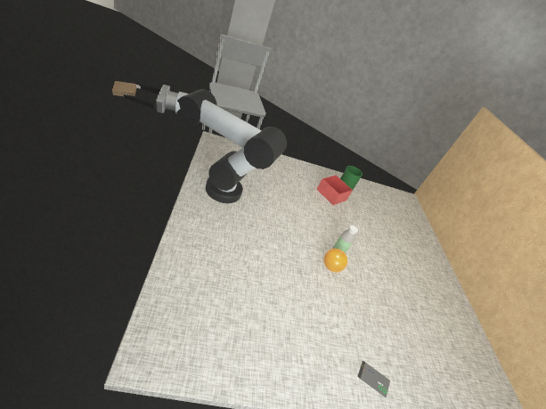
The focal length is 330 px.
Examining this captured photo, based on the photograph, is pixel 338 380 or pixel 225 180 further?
pixel 225 180

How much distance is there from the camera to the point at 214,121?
3.738ft

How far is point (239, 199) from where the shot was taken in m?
1.247

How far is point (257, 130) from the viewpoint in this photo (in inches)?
42.61

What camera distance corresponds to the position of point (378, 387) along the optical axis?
88.0 centimetres

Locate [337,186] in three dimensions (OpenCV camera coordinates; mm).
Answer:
(295, -83, 1511)

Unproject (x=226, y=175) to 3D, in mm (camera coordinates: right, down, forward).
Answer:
(-163, -104, 1137)

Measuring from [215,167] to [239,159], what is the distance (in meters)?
0.092

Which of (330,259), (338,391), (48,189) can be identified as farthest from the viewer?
(48,189)

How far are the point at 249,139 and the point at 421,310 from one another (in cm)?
82.8

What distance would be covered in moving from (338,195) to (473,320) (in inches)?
26.21

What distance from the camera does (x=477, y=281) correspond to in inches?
48.92

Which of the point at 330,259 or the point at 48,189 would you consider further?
the point at 48,189

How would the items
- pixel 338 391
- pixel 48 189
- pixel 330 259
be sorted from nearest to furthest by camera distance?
pixel 338 391 → pixel 330 259 → pixel 48 189

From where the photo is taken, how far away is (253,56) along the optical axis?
2.683 m

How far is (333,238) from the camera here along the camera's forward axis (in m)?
1.270

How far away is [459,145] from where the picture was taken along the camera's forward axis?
1.527m

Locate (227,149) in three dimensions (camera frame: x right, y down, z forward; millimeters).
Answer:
(-209, -254, 1488)

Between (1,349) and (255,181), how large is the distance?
4.057 ft

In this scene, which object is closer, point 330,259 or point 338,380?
point 338,380

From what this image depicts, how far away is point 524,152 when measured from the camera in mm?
1192

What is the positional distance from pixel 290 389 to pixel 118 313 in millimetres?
1109

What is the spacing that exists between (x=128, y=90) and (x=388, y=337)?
3.984 feet
